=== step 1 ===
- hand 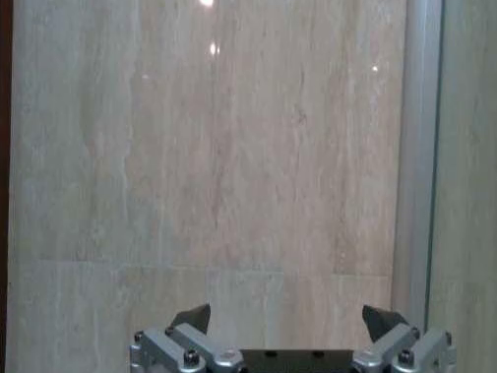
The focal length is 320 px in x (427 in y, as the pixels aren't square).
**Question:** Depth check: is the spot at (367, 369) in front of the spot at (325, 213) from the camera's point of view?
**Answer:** Yes.

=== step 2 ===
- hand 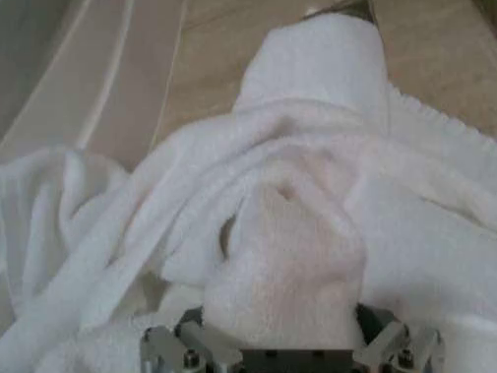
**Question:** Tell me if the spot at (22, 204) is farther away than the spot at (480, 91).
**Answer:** Yes.

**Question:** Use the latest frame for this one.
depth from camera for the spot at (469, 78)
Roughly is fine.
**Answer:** Approximately 289 millimeters.

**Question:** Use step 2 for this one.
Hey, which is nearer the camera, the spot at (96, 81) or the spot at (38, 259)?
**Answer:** The spot at (38, 259).

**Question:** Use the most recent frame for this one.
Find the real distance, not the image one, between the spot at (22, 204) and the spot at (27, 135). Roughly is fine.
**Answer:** Approximately 53 millimeters.

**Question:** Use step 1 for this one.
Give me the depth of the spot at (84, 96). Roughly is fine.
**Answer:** Approximately 431 millimeters.

